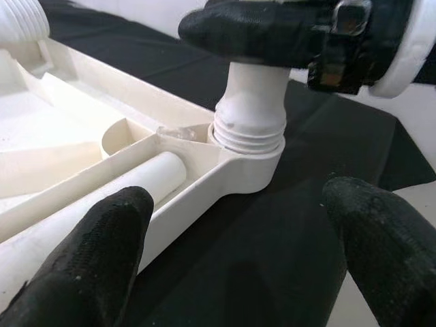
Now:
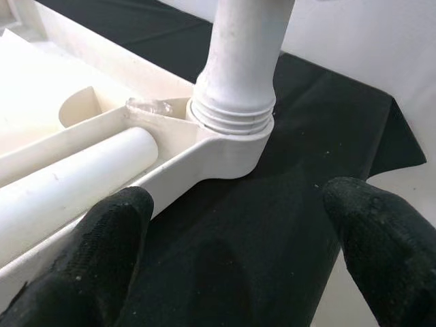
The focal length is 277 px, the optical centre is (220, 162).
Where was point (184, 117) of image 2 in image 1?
[207, 141]
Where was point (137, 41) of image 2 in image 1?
[156, 75]
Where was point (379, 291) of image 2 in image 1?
on the gripper
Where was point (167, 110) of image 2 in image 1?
[192, 135]
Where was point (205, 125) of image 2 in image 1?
[226, 147]
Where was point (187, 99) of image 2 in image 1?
[208, 124]
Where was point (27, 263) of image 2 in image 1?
hidden
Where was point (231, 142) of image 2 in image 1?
[249, 160]
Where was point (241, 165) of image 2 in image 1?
[258, 181]
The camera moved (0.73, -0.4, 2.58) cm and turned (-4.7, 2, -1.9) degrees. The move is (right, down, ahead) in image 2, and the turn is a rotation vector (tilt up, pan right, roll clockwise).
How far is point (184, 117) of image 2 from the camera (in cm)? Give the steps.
Same point in image 1: (207, 141)
Lens distortion: small
Corrected for the turn = (207, 141) rotated by (4.7, -2, 1.9) degrees = (198, 117)
Disparity in x = 198 - 184 = 14 px
Pixels from centre = 198 - 220 = -22 px
Depth = (focal length × move right - pixels from centre × move ahead) / disparity = (277 × 0.73 - (-22) × 2.58) / 14 = (202.21 - (-56.76)) / 14 = 258.97 / 14 = 18.5 cm
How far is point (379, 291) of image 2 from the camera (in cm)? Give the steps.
Same point in image 1: it moves with the camera, so can't triangulate
Depth by eye ≈ 6.9 cm
